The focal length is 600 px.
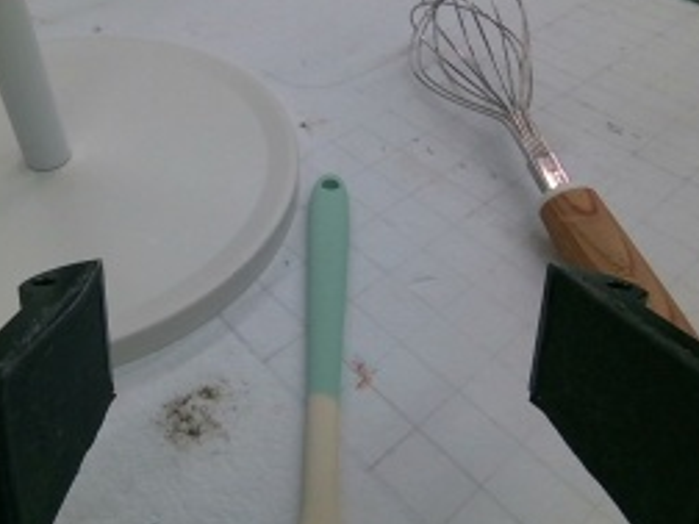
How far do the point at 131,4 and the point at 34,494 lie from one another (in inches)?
14.30

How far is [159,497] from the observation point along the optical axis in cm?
16.1

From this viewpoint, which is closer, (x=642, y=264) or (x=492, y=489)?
(x=492, y=489)

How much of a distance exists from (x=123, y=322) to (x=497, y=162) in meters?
0.177

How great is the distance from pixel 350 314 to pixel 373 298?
0.037ft

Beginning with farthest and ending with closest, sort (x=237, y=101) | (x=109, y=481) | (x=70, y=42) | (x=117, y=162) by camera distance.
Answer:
(x=70, y=42) > (x=237, y=101) > (x=117, y=162) > (x=109, y=481)

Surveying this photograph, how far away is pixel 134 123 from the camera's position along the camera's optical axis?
0.258m

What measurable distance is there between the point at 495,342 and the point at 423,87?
0.158 meters

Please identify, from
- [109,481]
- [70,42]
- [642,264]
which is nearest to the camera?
[109,481]

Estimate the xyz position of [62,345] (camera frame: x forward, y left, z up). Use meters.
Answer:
(0.076, 0.038, -0.011)

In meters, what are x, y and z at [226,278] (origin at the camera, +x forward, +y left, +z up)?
(0.204, 0.043, -0.006)

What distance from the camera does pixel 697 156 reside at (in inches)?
11.54

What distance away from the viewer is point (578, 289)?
3.87 inches

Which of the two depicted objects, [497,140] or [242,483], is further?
[497,140]

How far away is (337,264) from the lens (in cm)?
22.2

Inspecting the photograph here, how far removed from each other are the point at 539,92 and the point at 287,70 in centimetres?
12.9

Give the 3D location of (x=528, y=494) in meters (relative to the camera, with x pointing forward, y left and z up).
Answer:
(0.175, -0.049, -0.065)

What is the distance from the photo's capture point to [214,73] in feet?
0.959

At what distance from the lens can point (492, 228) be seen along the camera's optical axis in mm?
248

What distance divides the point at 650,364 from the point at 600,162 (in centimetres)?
22.2

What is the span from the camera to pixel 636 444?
0.086 metres

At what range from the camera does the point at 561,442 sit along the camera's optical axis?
0.614 ft
